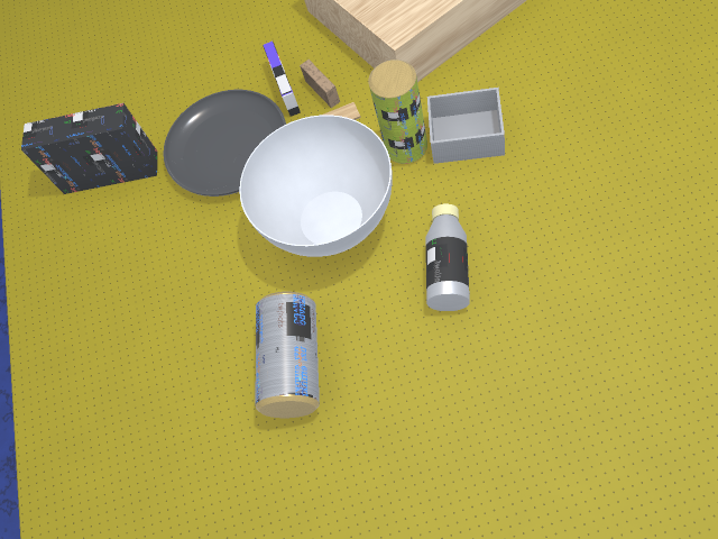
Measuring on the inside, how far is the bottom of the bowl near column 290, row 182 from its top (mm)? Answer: 88 mm
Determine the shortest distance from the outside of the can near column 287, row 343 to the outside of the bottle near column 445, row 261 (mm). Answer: 122 mm
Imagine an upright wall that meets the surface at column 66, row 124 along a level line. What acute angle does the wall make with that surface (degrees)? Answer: 90°
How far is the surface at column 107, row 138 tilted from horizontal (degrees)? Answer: 90°
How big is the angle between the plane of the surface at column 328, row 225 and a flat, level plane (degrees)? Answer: 0°
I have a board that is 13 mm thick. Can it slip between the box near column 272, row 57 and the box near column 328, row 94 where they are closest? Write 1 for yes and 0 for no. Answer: 1
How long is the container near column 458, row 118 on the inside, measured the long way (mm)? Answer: 80 mm
